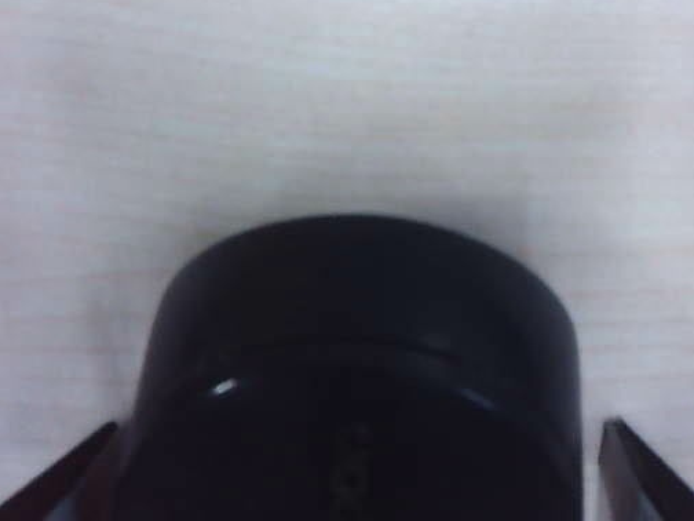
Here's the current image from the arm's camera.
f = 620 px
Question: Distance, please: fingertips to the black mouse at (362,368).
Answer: 1.2 in

